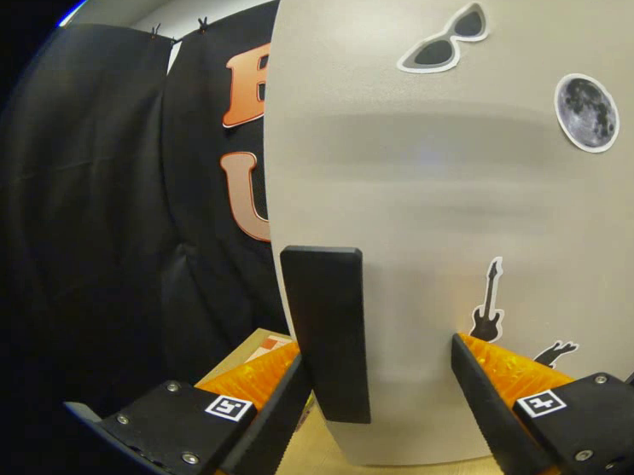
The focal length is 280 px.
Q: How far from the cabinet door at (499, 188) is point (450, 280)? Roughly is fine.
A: 6cm.
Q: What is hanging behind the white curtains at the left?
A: The curtains at the left are black rather than white, and what lies behind them is not clearly visible.
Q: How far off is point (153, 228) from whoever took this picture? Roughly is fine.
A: 80cm.
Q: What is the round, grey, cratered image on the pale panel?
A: It is a sticker of the moon.
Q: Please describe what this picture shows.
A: A two-fingered gripper with orange pads is positioned at a black, bar-shaped piece on a pale panel decorated with stickers, with black curtains in the background.
